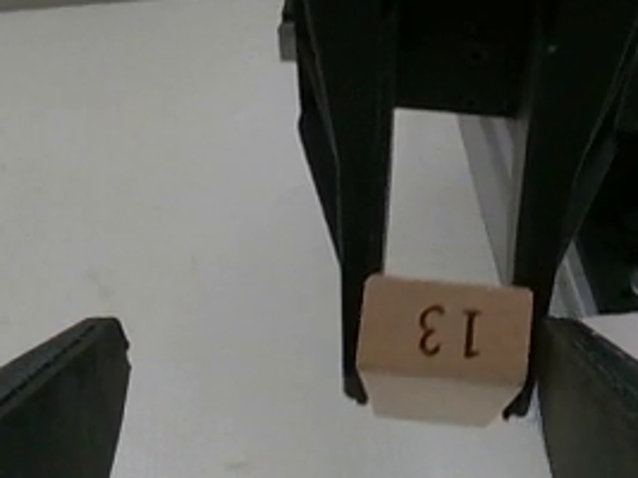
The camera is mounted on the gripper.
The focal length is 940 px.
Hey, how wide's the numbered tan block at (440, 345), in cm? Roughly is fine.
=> 3
